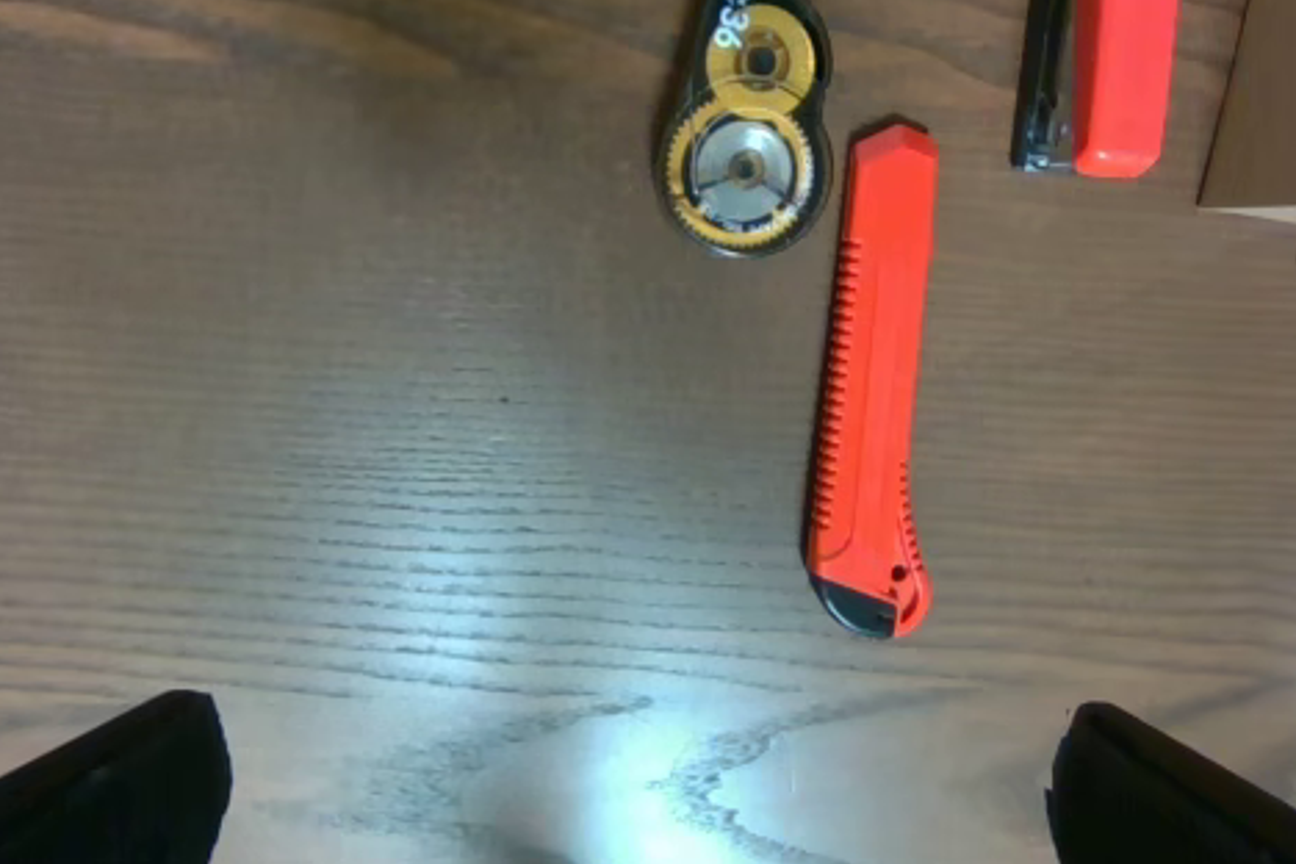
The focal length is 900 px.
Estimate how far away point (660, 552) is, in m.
0.275
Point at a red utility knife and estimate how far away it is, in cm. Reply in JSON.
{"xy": [865, 563], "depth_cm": 26.5}
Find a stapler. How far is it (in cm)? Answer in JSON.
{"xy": [1100, 42], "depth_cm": 21.7}
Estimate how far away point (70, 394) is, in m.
0.246
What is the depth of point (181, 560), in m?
0.259
